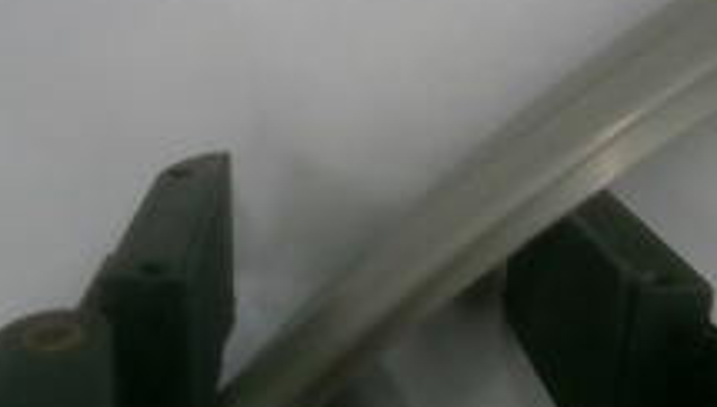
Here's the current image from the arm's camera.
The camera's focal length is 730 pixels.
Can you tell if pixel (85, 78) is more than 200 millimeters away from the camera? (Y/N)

N.

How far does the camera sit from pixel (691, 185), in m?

~0.109 meters.

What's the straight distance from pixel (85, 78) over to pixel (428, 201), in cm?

~6.1 centimeters.

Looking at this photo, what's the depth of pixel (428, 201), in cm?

~9.3 centimeters.

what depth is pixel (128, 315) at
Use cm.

~6.6 centimeters.

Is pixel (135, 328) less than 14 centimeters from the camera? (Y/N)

Y.

